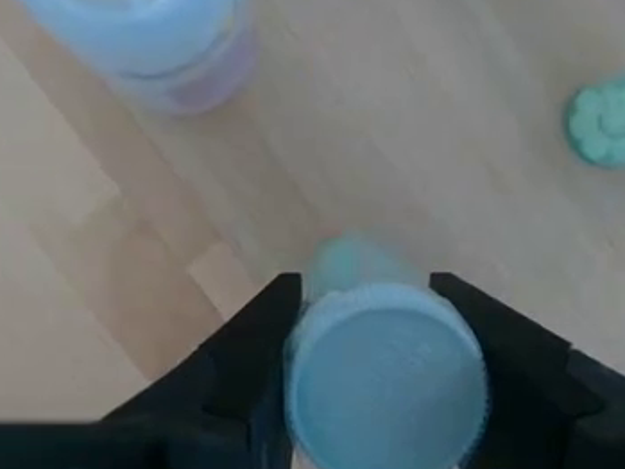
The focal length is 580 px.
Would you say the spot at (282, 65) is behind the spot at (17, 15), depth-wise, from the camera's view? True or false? False
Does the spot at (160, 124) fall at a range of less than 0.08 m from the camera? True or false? False
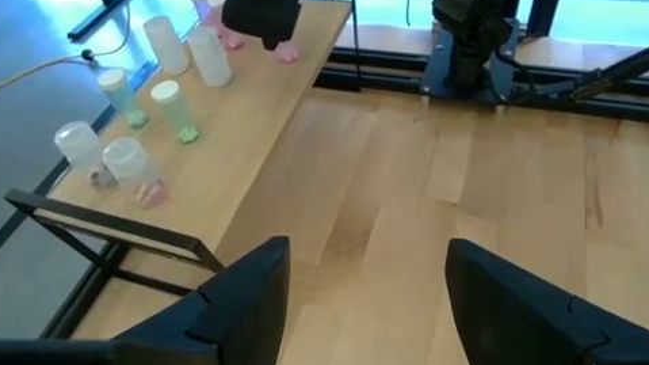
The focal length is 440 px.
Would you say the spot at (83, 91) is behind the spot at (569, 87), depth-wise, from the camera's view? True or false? True
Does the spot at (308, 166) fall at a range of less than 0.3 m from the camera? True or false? False
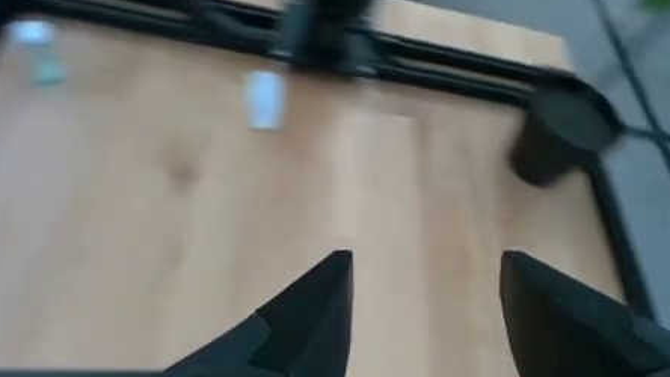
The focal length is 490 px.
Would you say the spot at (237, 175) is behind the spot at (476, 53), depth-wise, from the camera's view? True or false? False
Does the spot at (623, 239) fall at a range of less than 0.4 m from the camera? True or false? False
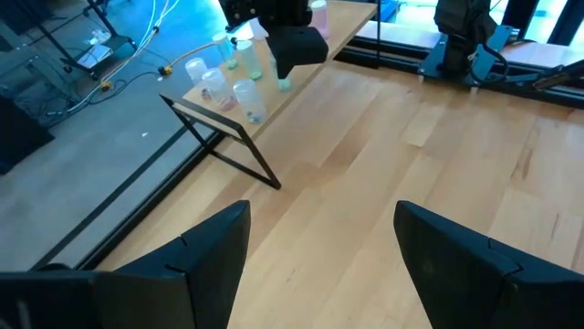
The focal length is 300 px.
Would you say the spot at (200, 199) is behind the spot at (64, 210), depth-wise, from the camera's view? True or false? False
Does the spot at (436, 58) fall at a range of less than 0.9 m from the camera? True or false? True
